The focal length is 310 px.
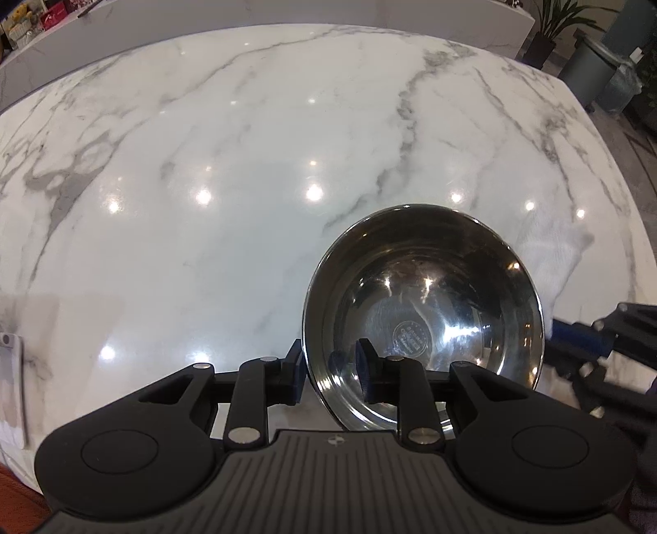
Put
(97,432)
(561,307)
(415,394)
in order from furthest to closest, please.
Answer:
(561,307) → (415,394) → (97,432)

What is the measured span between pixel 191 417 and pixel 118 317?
0.518 feet

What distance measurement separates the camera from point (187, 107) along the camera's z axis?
24.0cm

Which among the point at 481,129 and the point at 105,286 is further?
the point at 481,129

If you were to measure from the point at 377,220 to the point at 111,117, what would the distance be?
308 mm

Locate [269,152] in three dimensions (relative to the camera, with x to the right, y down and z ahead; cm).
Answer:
(-5.1, -9.8, 22.7)

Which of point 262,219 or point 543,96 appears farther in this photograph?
point 543,96

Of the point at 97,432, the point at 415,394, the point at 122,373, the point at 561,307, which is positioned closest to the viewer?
the point at 97,432

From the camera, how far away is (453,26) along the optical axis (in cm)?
91.8

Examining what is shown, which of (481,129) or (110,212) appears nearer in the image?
(110,212)

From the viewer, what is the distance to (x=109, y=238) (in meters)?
0.191

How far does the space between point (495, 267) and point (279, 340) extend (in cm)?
13.6

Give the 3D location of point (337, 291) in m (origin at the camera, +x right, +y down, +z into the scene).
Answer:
(0.002, 0.009, 0.165)

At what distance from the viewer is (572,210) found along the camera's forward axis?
24.5 centimetres

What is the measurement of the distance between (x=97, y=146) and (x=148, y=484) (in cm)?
31.9

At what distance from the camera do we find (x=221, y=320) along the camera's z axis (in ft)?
0.597

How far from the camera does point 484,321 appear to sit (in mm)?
171

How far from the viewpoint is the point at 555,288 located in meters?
0.213

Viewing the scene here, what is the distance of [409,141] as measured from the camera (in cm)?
24.4

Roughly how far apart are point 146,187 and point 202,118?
0.270 feet

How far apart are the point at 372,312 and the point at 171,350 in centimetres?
12.8

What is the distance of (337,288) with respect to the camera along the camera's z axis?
16.4 cm

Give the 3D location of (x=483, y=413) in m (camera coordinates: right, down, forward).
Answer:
(0.037, 0.034, 0.064)
